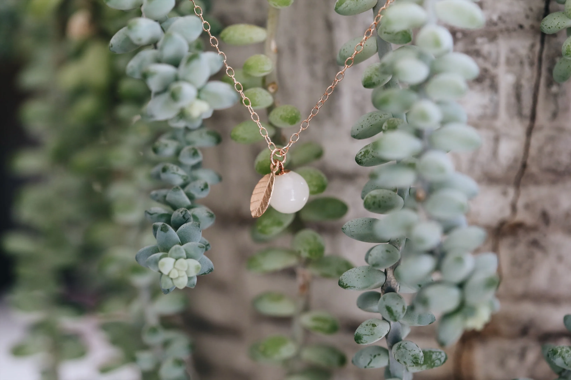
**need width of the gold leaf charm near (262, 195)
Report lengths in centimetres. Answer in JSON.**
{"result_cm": 0.5}

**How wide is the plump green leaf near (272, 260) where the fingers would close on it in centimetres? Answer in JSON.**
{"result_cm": 0.7}

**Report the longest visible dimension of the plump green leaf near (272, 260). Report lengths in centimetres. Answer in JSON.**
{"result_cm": 1.6}

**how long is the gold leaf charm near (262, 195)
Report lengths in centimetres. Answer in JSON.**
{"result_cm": 1.3}

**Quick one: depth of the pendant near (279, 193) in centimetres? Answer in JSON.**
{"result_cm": 16.7}

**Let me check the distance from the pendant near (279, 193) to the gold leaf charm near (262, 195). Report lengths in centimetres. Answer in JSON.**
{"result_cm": 0.6}

